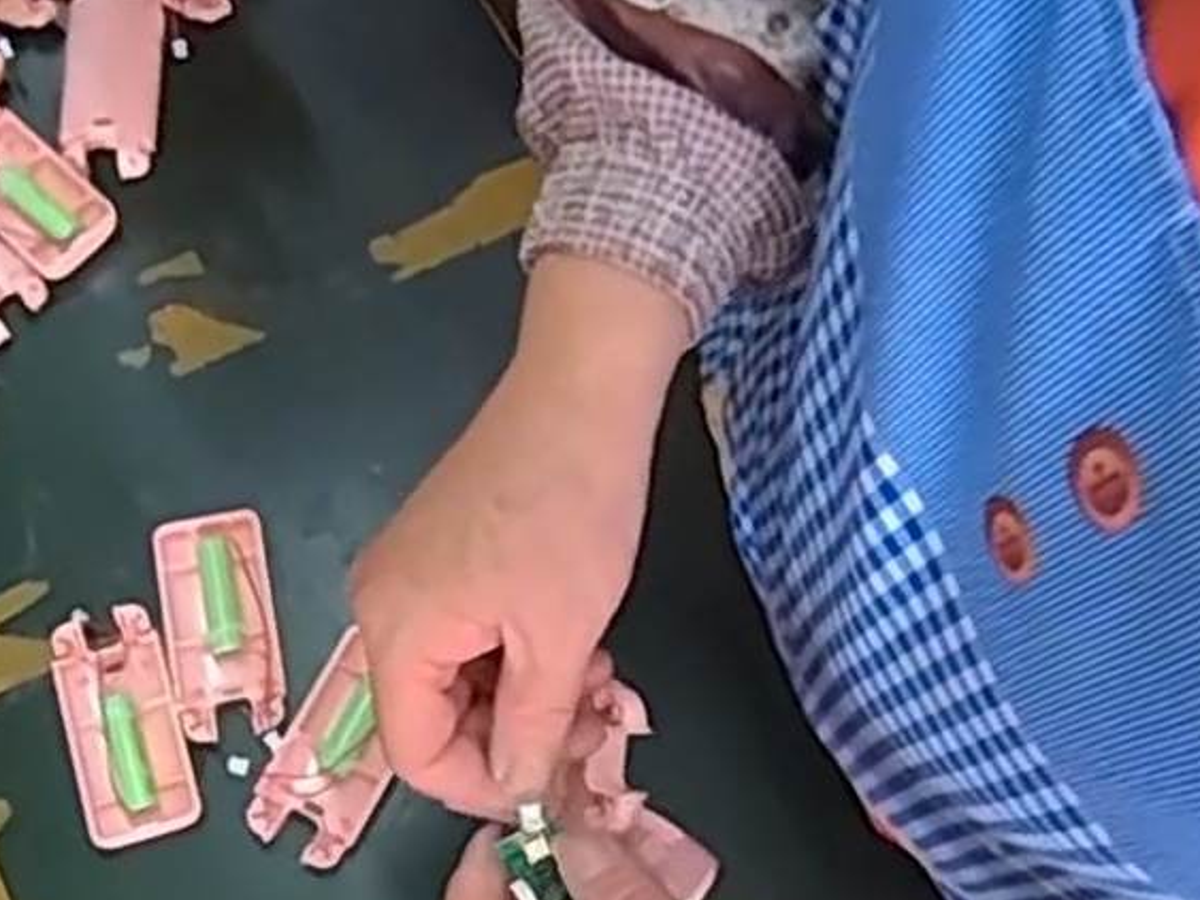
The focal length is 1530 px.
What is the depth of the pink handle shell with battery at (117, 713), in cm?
62.9
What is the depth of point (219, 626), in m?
0.635
